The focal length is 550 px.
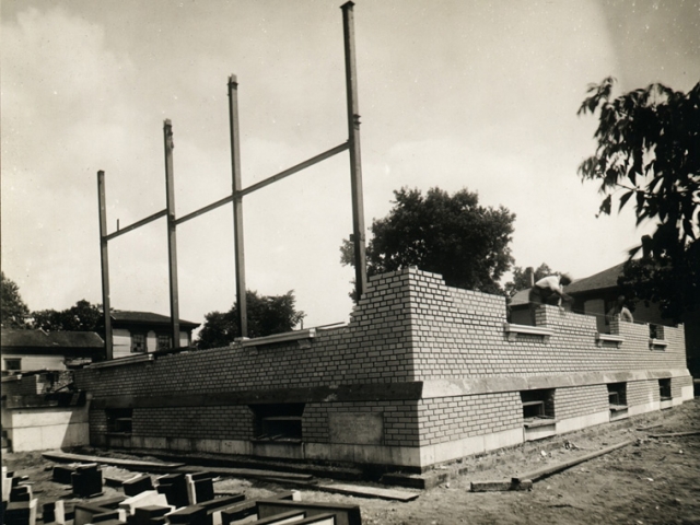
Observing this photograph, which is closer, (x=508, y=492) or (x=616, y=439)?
(x=508, y=492)

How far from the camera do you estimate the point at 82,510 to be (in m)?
5.39

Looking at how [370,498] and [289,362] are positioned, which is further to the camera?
[289,362]

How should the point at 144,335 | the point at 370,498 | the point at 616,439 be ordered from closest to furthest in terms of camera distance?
the point at 370,498 → the point at 616,439 → the point at 144,335

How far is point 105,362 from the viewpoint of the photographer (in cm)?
1374

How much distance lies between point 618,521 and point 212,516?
4005 millimetres

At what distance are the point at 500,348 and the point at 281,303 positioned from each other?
5067 cm

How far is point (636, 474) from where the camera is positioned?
7.68m

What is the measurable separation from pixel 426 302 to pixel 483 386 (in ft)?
5.96

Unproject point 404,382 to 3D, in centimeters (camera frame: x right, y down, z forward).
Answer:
(72, 159, 725)

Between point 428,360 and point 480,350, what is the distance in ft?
4.74

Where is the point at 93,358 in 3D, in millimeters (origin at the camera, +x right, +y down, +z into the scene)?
(-20879, 7791, 44375)

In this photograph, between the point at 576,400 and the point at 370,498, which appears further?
the point at 576,400

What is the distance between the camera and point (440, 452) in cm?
733

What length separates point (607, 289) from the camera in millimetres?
36750

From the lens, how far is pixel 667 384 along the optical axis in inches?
671

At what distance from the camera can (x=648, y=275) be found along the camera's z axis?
3.01m

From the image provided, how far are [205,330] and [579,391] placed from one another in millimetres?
53350

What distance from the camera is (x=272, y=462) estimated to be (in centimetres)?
878

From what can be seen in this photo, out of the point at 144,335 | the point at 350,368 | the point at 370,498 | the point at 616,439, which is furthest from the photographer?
the point at 144,335

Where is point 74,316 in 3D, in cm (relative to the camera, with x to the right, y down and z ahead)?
(-3498, 688, 6931)

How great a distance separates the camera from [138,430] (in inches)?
481

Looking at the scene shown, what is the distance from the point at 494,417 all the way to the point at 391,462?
85.6 inches
